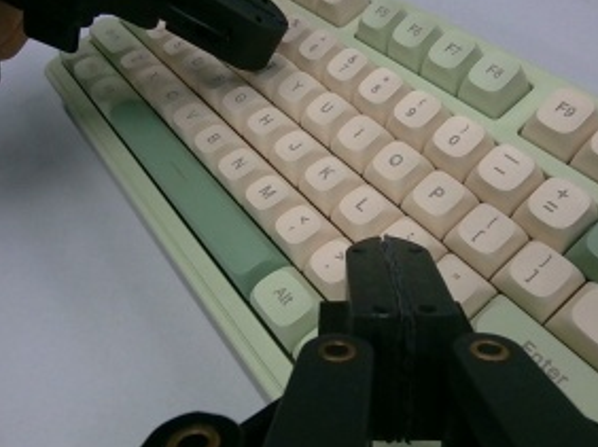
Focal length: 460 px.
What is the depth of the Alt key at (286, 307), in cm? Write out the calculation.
Actual size ≈ 1.7 cm
Edges: (267, 324), (311, 287)
Size in pixels = √((311 − 267)² + (324 − 287)²) = 57 px
Distance from the camera = focal length × actual size ÷ size in pixels = 460 × 1.7 ÷ 57 = 13.7 cm
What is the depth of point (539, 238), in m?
0.130
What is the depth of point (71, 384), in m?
0.165
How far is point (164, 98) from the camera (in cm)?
19.5
